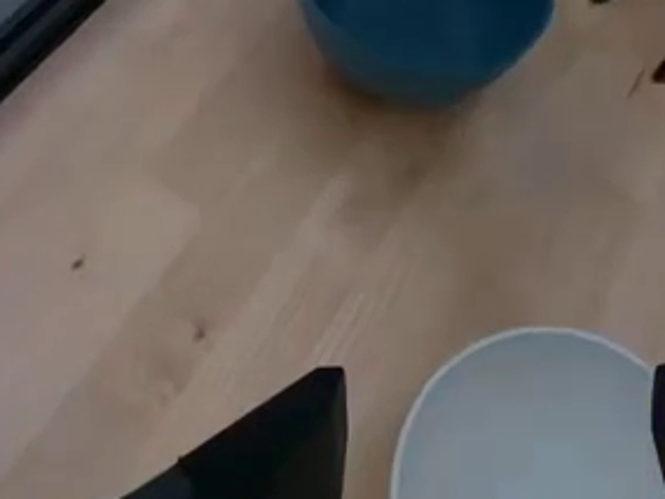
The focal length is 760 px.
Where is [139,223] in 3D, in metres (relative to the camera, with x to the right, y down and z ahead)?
(-0.098, -0.013, 0.406)

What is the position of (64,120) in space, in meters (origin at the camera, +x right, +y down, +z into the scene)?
(-0.141, -0.068, 0.425)

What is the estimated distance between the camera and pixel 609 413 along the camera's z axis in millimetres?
352

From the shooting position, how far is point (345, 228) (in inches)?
16.52

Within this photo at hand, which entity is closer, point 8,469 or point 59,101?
point 8,469

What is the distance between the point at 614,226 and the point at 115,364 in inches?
11.39

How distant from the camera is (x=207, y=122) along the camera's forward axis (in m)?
0.44

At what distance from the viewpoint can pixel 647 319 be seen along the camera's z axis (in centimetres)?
42.0

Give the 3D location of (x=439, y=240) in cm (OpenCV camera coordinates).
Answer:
(6.1, -0.5, 42.3)

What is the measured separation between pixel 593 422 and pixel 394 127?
203 mm

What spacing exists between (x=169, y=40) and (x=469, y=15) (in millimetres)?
177

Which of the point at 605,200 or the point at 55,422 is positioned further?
the point at 605,200

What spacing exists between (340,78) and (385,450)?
220 millimetres

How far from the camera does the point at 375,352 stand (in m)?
0.39

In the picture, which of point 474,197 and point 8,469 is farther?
point 474,197

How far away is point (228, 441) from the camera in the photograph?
8.1 centimetres

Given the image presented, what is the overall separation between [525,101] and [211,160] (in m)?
0.20

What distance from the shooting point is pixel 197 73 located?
44.8 centimetres

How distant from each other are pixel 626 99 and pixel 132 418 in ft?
1.17

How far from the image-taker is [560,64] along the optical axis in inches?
19.16

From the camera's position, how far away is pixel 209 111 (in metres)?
0.44
